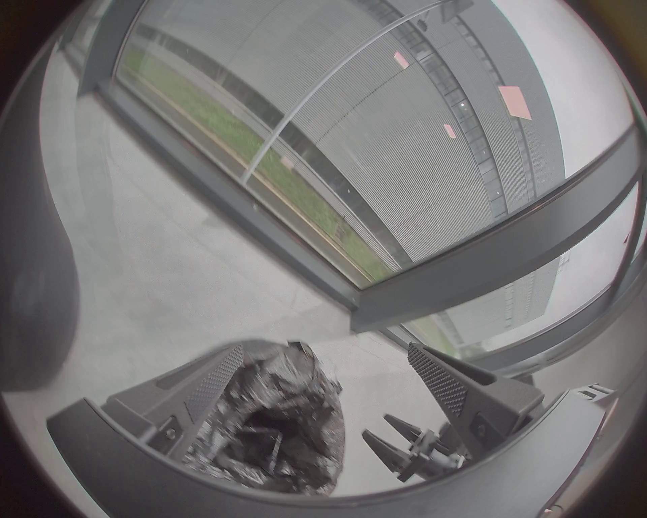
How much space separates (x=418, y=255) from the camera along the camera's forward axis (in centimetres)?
56.0

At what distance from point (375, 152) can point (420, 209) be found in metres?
0.205

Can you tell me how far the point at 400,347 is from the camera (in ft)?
2.845

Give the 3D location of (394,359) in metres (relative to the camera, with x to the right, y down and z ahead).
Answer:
(0.361, 0.505, 0.781)

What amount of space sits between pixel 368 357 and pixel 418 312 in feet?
0.993

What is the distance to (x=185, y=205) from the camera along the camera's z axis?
0.383 meters

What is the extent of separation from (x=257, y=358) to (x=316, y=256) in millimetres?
471

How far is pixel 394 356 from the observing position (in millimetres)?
792

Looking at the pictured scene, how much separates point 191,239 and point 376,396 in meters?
0.832

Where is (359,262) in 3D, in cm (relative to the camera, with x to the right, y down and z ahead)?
(13.2, 0.8, 63.0)

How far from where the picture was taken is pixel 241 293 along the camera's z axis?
0.414 metres

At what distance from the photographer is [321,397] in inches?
7.64

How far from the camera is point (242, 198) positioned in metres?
0.481

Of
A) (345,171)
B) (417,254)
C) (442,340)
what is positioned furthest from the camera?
(442,340)

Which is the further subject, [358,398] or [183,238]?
[358,398]

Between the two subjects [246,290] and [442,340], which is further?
[442,340]

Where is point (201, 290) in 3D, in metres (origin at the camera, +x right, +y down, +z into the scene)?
(-0.276, 0.070, 0.345)

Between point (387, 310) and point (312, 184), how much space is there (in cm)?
46.8

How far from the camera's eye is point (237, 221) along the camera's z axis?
1.556 ft

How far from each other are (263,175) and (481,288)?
693 millimetres

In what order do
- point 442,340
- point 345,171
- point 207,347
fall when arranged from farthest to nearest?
point 442,340 → point 345,171 → point 207,347

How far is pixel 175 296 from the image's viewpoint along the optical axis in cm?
29.7
